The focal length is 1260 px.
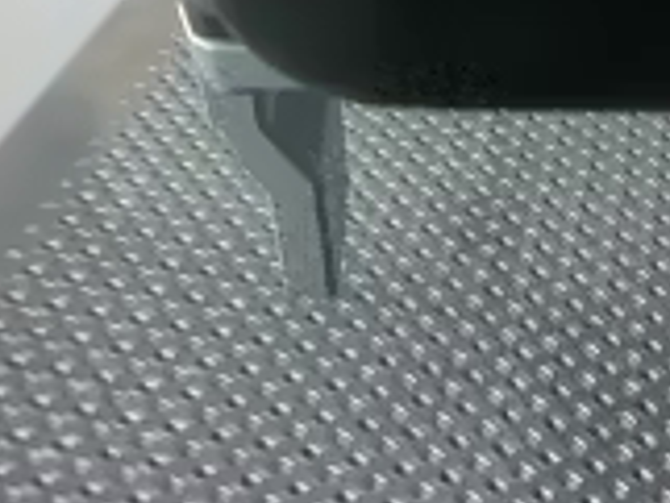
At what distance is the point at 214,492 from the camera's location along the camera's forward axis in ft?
1.73

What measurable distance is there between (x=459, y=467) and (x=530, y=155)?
0.23m

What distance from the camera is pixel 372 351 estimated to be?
1.930 ft

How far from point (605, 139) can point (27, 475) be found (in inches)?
14.59

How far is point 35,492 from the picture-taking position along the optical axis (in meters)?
0.53

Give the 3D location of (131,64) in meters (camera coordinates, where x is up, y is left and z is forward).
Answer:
(0.113, 0.122, 0.776)

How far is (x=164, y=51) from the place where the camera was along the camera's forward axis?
788 millimetres

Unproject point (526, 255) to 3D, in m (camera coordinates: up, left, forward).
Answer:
(-0.002, -0.098, 0.640)

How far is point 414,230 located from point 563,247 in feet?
0.26

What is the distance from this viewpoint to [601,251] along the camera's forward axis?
25.37 inches

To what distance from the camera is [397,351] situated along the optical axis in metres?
0.59

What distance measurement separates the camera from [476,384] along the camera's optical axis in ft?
1.88

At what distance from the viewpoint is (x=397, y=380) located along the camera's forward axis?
22.63 inches

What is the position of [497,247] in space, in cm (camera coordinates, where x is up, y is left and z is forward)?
(0.2, -8.3, 64.6)

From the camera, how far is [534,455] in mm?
540

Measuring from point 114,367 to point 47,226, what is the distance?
0.11 meters

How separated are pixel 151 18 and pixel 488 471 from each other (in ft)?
1.37
